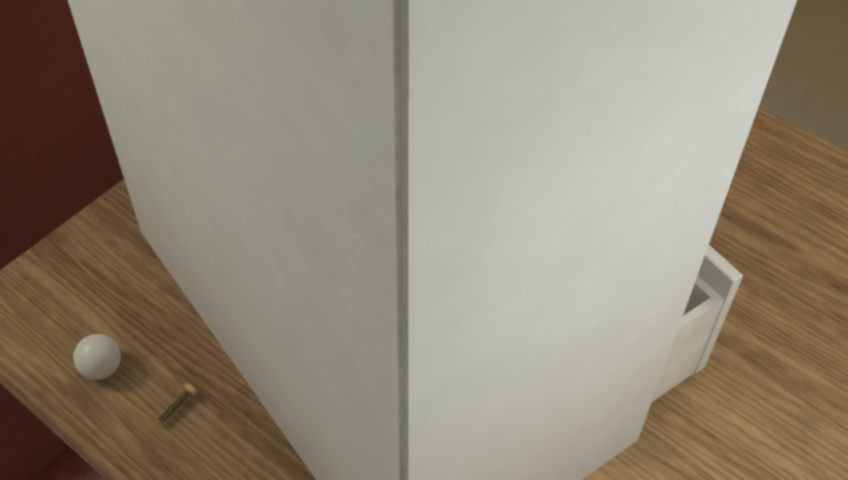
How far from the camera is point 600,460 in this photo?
3.118 feet

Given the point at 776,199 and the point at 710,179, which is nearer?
the point at 710,179

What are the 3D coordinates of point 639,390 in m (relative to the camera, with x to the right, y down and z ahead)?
(0.179, 0.125, 0.881)

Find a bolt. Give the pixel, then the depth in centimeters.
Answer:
[177, 403], 98.7 centimeters

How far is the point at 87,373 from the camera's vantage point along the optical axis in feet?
3.244

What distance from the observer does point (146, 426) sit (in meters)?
0.984

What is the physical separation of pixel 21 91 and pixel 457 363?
81.8 centimetres

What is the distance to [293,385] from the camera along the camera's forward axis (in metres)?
0.847

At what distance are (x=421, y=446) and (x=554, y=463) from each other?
230mm

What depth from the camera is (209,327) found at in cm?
104.7

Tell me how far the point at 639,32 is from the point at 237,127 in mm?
256

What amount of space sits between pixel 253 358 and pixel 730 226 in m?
0.536

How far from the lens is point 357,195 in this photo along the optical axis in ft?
1.706

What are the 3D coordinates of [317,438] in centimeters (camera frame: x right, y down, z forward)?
(-8.7, 16.2, 86.5)

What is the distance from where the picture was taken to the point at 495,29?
1.419 ft

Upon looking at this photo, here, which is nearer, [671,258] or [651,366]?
[671,258]

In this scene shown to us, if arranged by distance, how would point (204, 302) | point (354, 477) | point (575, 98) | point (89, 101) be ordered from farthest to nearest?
1. point (89, 101)
2. point (204, 302)
3. point (354, 477)
4. point (575, 98)

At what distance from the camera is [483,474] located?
785 mm
